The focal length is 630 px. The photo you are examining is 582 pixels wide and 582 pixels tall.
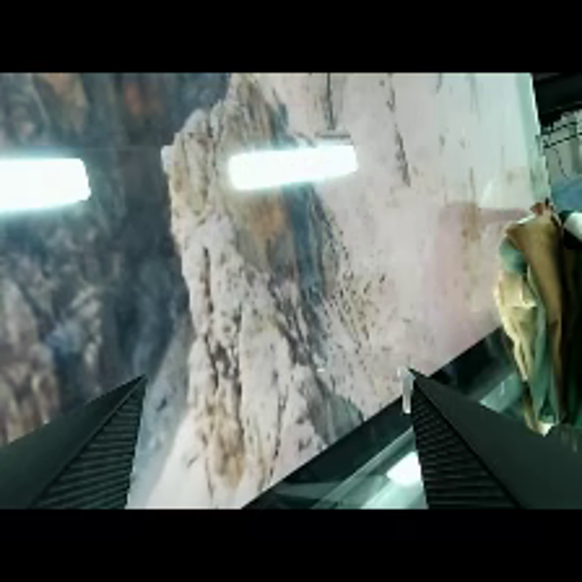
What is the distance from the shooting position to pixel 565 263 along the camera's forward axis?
3.003ft

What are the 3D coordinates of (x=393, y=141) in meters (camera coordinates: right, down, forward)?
(0.150, -0.195, 0.762)

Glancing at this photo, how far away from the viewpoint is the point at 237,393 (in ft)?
1.690

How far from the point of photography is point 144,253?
463mm

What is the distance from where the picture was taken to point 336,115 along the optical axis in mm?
673

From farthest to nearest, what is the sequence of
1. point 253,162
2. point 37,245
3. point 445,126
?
point 445,126
point 253,162
point 37,245

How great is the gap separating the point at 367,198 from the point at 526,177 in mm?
539

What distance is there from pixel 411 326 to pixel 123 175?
423 millimetres

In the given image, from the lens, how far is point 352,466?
0.640m

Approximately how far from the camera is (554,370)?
0.954m

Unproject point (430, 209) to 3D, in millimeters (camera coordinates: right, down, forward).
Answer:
(209, -121, 819)

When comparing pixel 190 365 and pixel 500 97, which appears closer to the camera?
pixel 190 365

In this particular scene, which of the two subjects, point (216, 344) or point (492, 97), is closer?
point (216, 344)

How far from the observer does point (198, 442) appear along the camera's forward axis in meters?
0.480

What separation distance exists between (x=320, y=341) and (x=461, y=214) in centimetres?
39.7

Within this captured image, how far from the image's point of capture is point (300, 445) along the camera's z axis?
0.575 meters

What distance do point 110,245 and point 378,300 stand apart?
0.346 m

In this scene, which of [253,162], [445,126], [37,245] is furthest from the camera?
[445,126]

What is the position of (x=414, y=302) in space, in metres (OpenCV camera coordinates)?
(0.176, 0.002, 0.764)

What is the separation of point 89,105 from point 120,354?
0.581 ft

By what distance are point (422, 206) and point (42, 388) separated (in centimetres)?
55.9

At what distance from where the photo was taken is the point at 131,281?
1.482ft
